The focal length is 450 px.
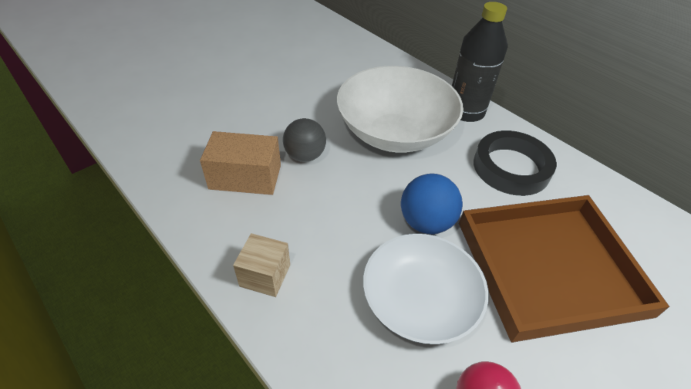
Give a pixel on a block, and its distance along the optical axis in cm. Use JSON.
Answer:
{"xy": [262, 265], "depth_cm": 45.9}

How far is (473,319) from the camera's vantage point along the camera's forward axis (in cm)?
45.2

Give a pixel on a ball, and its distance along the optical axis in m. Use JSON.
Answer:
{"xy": [431, 204], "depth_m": 0.496}

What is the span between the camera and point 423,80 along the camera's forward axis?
68.9 centimetres

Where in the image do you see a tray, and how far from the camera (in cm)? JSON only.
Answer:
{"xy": [557, 268], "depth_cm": 51.6}

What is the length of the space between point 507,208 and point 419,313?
17.7 centimetres

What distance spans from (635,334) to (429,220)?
9.59 inches

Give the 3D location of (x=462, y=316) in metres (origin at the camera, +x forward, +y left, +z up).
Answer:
(0.464, -0.122, -0.127)

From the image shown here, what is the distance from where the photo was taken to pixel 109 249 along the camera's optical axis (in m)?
1.375

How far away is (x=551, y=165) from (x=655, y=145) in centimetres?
33.9

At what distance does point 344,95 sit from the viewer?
0.655m

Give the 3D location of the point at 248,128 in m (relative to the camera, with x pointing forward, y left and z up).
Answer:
(0.669, 0.145, 0.099)

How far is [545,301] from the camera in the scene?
0.487 meters

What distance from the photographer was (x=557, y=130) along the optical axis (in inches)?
36.35

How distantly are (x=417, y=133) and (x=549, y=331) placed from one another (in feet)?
1.079

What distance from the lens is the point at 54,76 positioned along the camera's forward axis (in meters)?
0.741

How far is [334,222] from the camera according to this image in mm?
554

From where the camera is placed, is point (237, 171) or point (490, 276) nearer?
point (490, 276)

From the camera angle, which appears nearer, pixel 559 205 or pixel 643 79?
pixel 559 205

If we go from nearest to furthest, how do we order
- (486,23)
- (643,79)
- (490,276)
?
(490,276), (486,23), (643,79)
